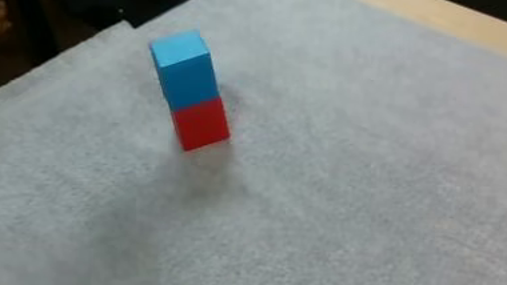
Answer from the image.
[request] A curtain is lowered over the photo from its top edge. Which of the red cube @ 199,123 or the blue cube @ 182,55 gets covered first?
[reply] The blue cube
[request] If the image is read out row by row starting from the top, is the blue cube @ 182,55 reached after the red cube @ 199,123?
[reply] No
